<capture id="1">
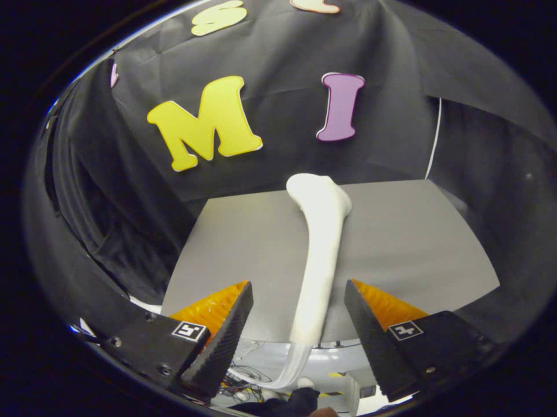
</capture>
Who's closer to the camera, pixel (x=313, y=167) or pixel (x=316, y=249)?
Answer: pixel (x=316, y=249)
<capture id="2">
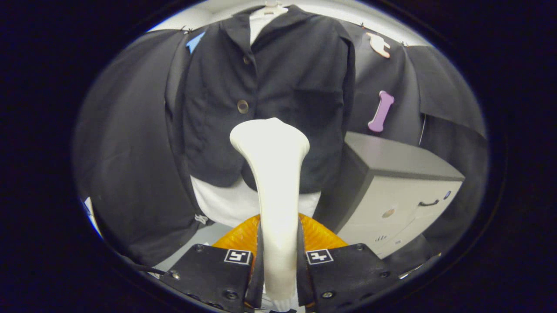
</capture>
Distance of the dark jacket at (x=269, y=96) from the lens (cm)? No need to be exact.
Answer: 21
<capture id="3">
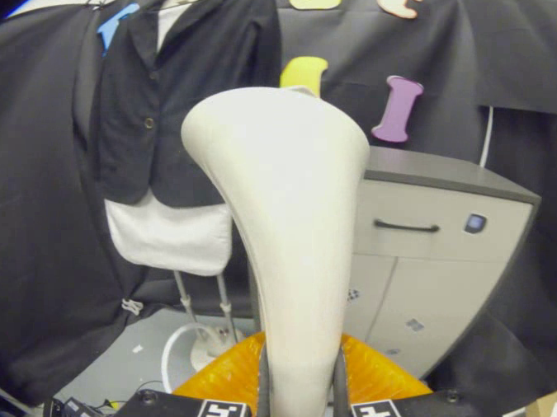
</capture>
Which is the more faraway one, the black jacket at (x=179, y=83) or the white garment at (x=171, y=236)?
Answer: white garment
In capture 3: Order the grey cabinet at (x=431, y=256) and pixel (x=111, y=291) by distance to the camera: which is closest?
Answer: grey cabinet at (x=431, y=256)
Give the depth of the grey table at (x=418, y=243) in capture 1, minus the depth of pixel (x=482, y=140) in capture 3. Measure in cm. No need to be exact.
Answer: -53
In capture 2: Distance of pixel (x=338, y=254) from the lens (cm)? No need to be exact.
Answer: 6
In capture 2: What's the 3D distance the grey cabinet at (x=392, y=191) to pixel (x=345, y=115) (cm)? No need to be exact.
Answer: 18
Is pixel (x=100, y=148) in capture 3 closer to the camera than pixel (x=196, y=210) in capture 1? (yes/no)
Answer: yes
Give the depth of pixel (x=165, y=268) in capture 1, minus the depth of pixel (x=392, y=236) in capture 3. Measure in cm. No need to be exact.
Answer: -13
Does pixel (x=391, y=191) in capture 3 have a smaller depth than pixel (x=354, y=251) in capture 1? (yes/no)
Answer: no
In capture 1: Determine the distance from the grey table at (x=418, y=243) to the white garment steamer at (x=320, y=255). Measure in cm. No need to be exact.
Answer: 15
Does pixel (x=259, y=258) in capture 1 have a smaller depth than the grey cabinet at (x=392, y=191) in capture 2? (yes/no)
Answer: no
